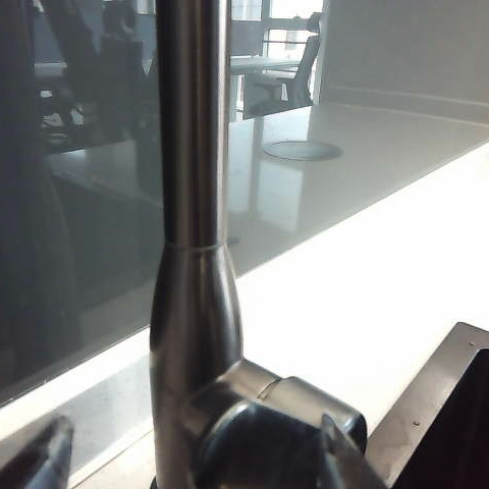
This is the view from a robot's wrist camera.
Ignoring sideways offset, the round steel disc at (303, 150) is ahead of the fingertips along the approach axis by 29.6 centimeters.
The gripper's remaining advance to be level with the faucet pipe at (193, 152) is 8.8 centimeters.
In the plane at right angles to the fingers, the tool must move to align with the faucet pipe at (193, 152) by 0.8 centimeters to the left and 3.1 centimeters up.
The round steel disc at (303, 150) lies to the gripper's right.
